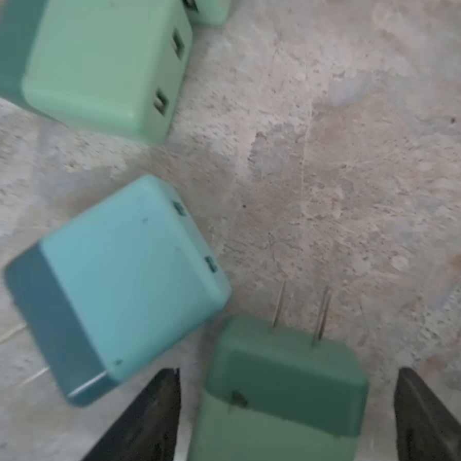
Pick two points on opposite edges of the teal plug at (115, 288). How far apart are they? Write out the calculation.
Actual span ≈ 3.9 cm
Edge pixels: (72, 219), (158, 355)
Apparent span = sqrt((158 - 72)^2 + (355 - 219)^2) = 161 px
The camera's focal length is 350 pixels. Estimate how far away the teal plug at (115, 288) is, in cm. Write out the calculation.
Depth = focal length * actual span / apparent span = 350 * 3.9 / 161 = 8.5 cm
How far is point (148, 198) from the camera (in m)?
0.091
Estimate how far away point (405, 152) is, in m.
0.121
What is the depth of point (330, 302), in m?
0.115
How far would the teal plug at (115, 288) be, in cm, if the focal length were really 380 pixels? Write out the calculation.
Depth = focal length * actual span / apparent span = 380 * 3.9 / 161 = 9.2 cm
